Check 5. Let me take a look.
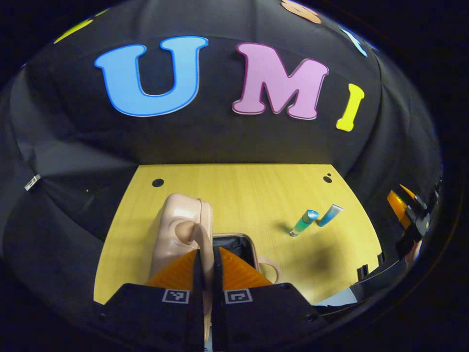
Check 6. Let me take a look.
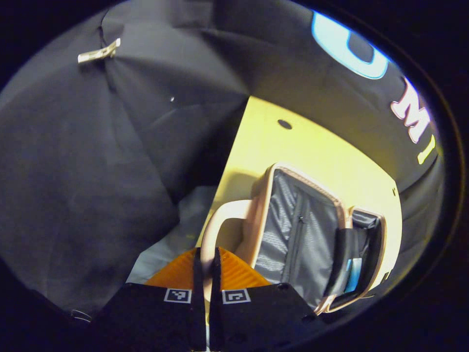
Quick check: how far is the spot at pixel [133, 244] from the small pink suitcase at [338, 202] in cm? 77.3
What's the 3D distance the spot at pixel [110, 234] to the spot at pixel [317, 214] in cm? 62.5
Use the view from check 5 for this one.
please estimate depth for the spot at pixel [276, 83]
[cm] 42.5
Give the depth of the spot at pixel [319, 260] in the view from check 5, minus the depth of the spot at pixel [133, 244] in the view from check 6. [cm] -11.6
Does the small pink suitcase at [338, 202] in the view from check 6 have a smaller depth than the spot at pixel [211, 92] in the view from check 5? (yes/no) yes
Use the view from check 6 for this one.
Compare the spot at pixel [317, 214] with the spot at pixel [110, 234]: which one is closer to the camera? spot at pixel [317, 214]
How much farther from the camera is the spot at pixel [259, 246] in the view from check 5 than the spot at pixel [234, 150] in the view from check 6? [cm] 8.6
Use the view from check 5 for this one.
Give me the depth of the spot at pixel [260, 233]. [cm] 50.5
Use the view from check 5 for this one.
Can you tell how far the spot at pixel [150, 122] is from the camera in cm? 46.5
